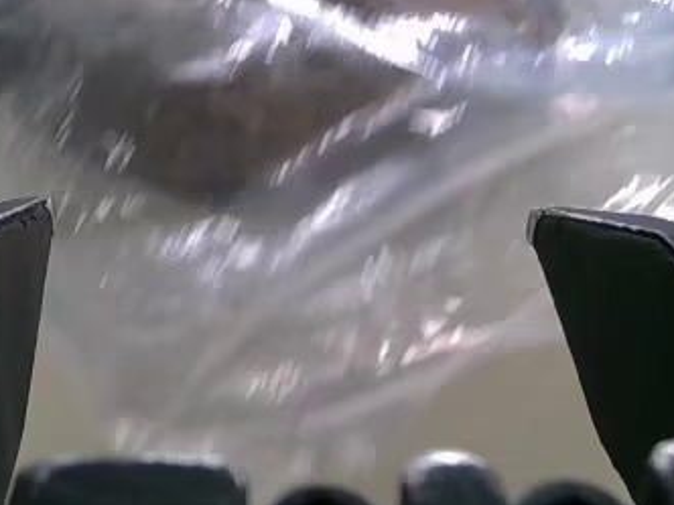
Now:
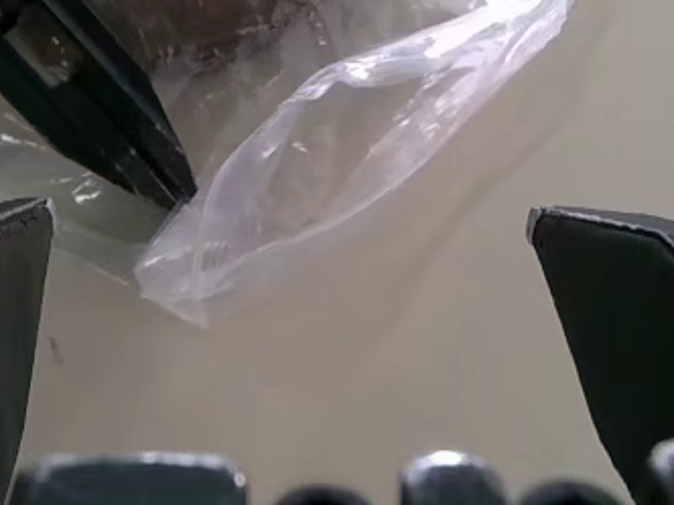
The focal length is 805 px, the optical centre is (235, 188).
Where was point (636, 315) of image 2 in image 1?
on the gripper
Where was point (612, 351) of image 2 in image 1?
on the gripper
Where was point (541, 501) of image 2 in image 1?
on the gripper
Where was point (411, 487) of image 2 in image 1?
on the gripper
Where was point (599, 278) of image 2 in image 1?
on the gripper
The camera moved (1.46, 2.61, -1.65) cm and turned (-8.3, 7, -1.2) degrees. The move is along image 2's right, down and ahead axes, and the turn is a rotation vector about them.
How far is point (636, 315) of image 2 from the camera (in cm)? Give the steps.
In image 1: it moves with the camera, so can't triangulate
Estimated depth ≈ 7.9 cm
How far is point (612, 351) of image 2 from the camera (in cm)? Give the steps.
In image 1: it moves with the camera, so can't triangulate
Estimated depth ≈ 8.4 cm
